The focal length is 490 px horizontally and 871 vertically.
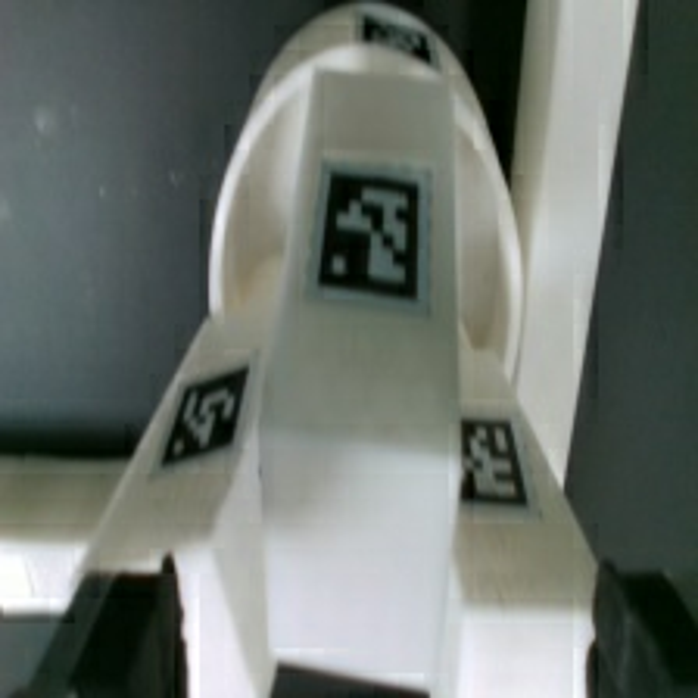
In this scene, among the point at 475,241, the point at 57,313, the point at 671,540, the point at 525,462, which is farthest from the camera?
the point at 671,540

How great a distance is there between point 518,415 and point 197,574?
3.46 inches

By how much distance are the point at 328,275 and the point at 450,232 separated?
26 millimetres

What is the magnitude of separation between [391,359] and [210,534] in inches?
1.93

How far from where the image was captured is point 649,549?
0.228 metres

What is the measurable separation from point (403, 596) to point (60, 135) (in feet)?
0.514

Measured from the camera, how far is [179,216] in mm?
184

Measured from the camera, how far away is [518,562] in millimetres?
116

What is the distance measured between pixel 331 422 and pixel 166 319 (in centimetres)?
13.4

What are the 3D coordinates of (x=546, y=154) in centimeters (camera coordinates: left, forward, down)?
(-5.6, 14.2, -3.1)

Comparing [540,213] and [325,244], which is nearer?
[325,244]

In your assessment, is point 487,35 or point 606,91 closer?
point 606,91

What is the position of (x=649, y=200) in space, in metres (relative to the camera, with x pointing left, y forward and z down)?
(-0.107, 0.179, -0.029)

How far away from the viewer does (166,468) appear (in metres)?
0.125

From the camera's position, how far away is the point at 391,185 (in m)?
0.108

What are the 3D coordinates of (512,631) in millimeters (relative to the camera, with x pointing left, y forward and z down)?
(-35, 109, 36)

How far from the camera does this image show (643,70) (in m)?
0.165

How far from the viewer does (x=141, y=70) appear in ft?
0.554

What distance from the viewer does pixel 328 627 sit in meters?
0.098

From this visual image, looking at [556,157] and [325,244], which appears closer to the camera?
[325,244]

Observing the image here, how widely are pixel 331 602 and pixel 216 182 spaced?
11.4cm

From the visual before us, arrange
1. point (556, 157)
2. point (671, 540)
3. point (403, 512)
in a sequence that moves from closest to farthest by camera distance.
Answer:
point (403, 512) < point (556, 157) < point (671, 540)

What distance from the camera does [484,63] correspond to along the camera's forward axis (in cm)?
16.5
